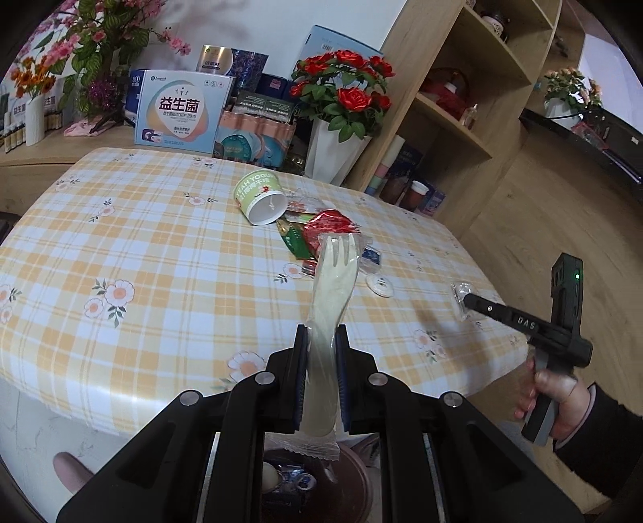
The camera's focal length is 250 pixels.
Operator: how far past pixel (269,181) is pixel (254,107), depth-wise
Robot: 0.242 meters
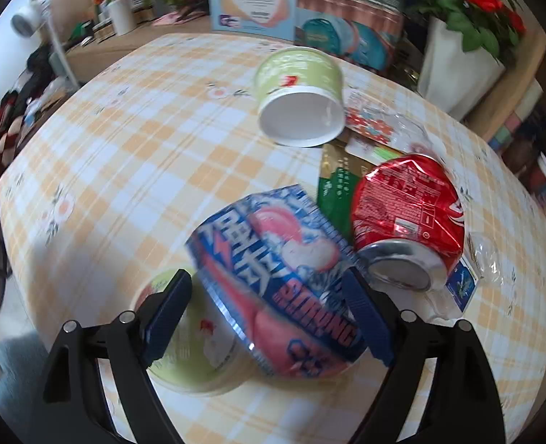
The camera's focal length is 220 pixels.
Operator: how far past pixel (356,314) is pixel (326,50), depth-wise
Robot: 0.232 meters
